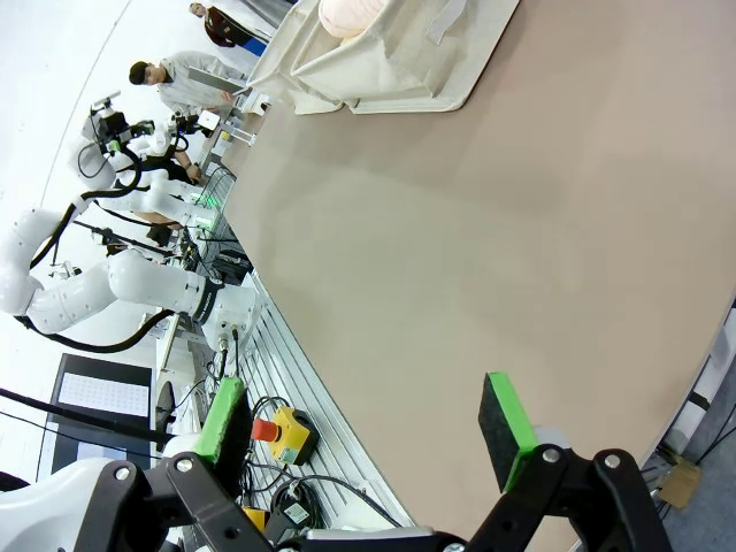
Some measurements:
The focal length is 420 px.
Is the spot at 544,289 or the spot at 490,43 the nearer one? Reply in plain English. Of the spot at 544,289 and the spot at 490,43, nearest the camera position is the spot at 544,289.
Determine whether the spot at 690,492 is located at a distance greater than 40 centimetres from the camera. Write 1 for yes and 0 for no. 0
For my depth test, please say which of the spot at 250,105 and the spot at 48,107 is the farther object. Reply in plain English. Between the spot at 48,107 and the spot at 250,105, the one that lies farther from the camera is the spot at 48,107.
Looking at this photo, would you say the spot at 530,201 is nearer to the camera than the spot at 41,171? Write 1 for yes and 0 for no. 1
